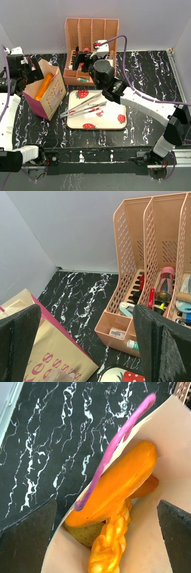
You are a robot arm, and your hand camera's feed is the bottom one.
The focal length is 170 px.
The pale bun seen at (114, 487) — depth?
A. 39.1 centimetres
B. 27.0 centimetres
B.
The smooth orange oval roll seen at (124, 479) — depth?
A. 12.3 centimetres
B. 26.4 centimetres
B.
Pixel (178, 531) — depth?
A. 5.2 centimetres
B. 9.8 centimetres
B.
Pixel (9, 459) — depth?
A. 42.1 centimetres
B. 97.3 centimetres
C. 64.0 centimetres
A.
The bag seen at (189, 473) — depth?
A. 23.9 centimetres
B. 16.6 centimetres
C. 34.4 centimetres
A.
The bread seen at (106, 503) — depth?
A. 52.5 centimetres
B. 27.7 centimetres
B.
